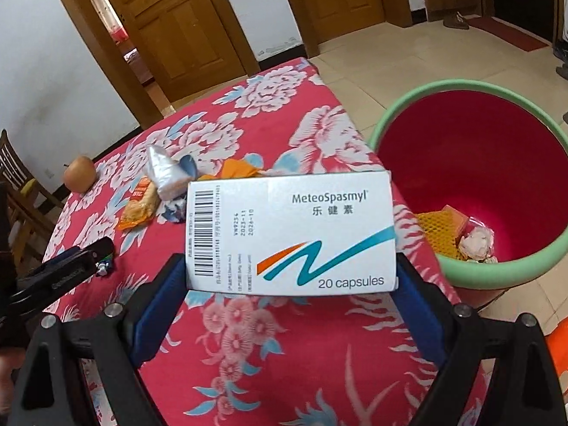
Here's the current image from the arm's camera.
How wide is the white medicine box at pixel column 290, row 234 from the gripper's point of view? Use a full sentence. The white medicine box at pixel column 290, row 234 measures 4.6 centimeters across.
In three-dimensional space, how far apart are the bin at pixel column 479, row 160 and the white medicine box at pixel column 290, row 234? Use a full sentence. The distance separating the bin at pixel column 479, row 160 and the white medicine box at pixel column 290, row 234 is roughly 35.2 centimeters.
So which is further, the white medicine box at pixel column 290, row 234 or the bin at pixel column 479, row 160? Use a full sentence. Of the white medicine box at pixel column 290, row 234 and the bin at pixel column 479, row 160, the camera is farther from the bin.
